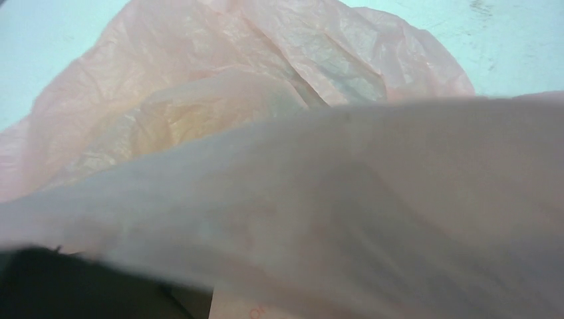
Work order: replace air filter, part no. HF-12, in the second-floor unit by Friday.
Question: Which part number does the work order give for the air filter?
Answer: HF-12

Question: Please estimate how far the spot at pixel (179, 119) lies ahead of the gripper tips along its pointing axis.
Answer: 97mm.

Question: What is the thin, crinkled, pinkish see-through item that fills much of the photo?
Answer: It is a plastic bag.

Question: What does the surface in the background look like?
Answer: It is a pale, bluish-white surface with a few darker marks.

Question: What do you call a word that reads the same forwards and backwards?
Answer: A palindrome

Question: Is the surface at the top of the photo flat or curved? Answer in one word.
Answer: Flat

